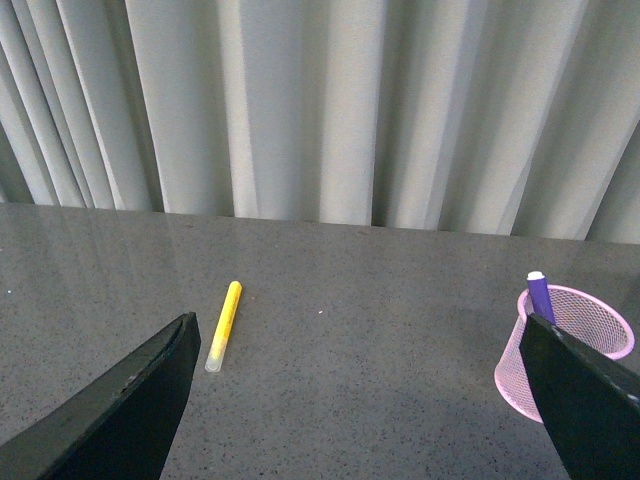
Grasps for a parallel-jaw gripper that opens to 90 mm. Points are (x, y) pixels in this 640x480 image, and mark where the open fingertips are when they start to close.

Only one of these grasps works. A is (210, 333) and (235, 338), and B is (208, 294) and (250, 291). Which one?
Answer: A

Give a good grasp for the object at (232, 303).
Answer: [[211, 321], [242, 323]]

